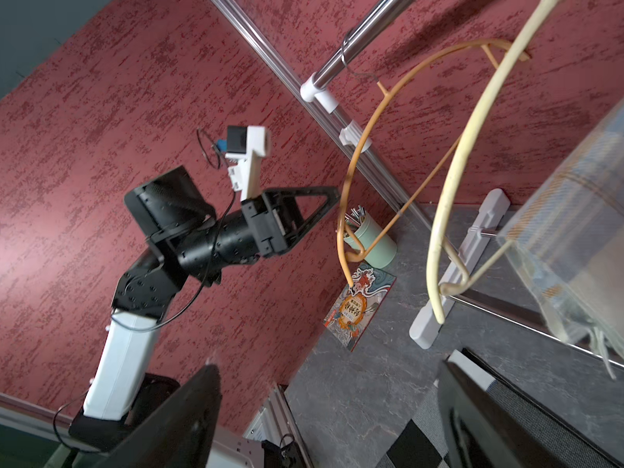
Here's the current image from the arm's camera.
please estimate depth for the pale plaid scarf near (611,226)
20.1 cm.
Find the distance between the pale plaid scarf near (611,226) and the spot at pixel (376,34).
27.0 cm.
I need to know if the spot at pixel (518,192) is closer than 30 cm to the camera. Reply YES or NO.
NO.
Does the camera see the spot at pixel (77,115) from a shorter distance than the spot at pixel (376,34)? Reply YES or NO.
NO.
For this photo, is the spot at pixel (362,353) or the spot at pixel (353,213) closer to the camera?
The spot at pixel (362,353).
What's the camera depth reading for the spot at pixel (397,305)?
68.6 cm.
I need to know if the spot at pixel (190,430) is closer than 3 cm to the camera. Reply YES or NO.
NO.
